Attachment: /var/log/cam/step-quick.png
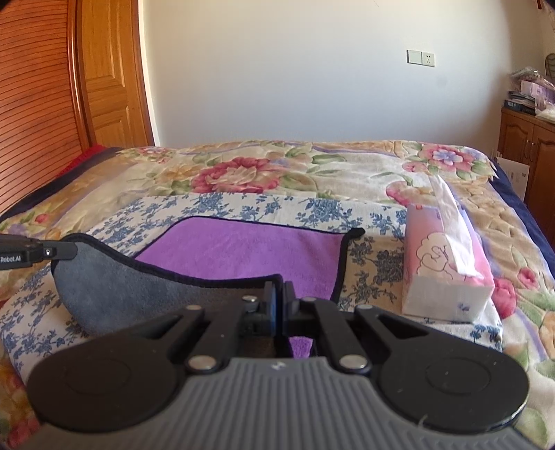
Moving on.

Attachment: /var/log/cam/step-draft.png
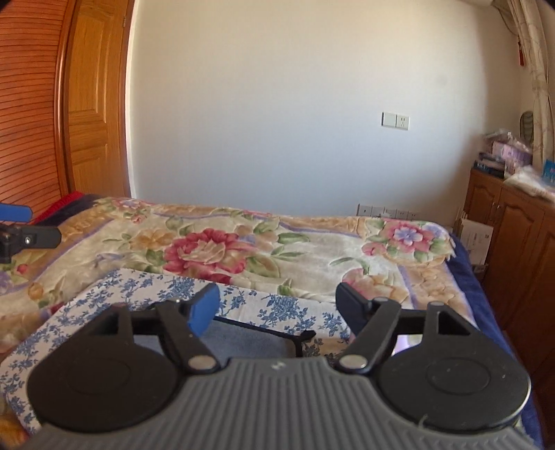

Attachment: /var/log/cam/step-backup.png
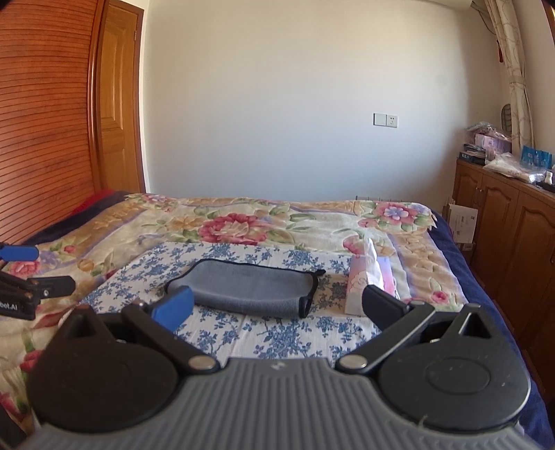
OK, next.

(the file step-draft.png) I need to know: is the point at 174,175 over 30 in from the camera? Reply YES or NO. YES
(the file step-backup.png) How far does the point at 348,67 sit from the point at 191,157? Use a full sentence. The 3D distance between the point at 191,157 and the point at 348,67 comes to 52.9 in.
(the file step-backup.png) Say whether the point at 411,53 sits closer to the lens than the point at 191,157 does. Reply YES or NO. YES
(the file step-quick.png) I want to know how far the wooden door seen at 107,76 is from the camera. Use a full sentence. The wooden door seen at 107,76 lies at roughly 47.9 in from the camera.
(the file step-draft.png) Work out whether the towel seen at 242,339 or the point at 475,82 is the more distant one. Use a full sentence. Of the towel seen at 242,339 and the point at 475,82, the one with the larger depth is the point at 475,82.
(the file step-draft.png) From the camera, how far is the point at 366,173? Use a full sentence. In camera coordinates, the point at 366,173 has a depth of 58.5 in.
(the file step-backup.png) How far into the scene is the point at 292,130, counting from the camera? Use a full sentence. The distance from the camera to the point at 292,130 is 65.9 in.
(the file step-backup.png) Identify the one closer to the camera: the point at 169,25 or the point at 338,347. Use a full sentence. Between the point at 169,25 and the point at 338,347, the lens is nearest to the point at 338,347.
